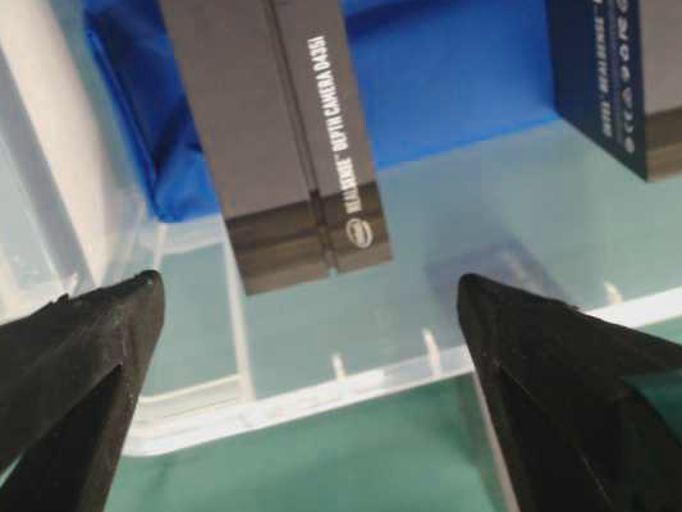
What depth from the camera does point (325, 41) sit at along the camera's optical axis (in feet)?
0.845

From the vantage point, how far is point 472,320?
155mm

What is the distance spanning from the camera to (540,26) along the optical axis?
0.354 meters

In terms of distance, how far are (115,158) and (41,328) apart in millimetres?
211

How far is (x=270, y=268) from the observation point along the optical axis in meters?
0.286

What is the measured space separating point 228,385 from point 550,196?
6.08 inches

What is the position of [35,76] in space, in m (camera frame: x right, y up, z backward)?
(-0.094, 0.055, -0.245)

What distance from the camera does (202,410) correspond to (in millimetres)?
251

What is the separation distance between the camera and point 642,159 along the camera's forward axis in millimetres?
297

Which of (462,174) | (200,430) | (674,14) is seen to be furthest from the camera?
(462,174)

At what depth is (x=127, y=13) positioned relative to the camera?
1.063 ft

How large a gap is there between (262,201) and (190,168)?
0.301 ft

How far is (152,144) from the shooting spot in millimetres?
353

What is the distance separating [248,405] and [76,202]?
8.5 centimetres

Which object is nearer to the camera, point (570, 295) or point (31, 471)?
point (31, 471)

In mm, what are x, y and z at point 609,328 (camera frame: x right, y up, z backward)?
(40, -11, -124)

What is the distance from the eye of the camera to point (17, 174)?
0.215 m

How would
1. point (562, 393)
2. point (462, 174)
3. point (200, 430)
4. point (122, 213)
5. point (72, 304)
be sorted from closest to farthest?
point (562, 393), point (72, 304), point (200, 430), point (122, 213), point (462, 174)

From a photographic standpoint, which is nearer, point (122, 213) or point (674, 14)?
point (674, 14)

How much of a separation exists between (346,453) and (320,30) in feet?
0.962

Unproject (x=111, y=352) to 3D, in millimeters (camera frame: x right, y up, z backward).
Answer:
(-38, -16, -134)

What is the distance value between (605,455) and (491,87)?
0.931 ft
